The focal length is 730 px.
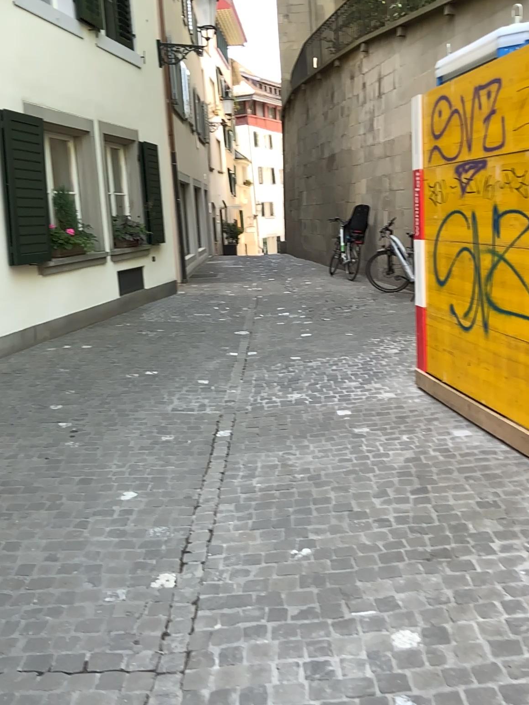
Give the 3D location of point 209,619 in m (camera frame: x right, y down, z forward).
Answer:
(-0.20, 0.99, 2.71)

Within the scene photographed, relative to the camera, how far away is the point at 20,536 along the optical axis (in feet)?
11.2

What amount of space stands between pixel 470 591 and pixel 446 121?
9.79ft

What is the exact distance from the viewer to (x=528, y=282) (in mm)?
3815

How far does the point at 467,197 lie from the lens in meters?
4.48

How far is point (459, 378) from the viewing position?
15.8ft

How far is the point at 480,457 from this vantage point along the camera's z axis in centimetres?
404

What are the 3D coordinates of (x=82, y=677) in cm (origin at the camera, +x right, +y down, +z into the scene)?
(-60, 107, 242)

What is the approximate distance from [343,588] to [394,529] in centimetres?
54

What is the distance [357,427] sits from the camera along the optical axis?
483cm

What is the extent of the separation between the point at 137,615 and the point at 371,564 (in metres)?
0.95

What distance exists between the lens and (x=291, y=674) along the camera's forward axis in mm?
2352

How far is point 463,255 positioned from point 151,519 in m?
2.53

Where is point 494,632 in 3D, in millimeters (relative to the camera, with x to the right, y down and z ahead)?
(780, 952, 2458)

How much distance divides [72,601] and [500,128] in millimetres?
3121

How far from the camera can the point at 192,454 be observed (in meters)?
4.54

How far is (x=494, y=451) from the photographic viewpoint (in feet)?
13.6

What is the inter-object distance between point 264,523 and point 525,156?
2233mm
